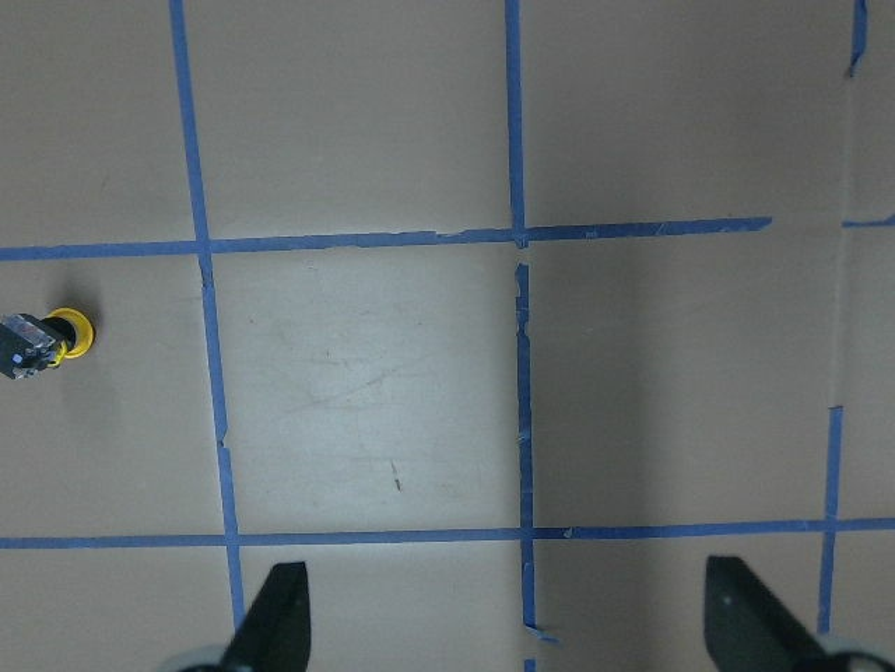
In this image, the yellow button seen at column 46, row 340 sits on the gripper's left.
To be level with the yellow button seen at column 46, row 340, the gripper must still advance 298 mm.
